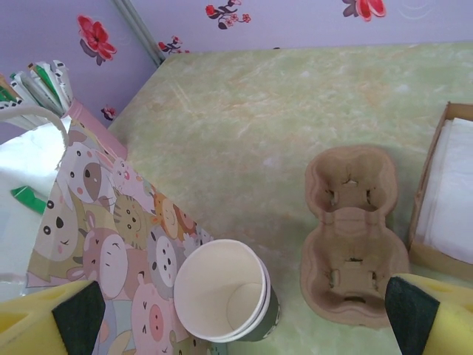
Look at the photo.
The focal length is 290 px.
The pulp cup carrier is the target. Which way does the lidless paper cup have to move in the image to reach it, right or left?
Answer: Right.
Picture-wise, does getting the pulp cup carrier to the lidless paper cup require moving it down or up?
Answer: Down.
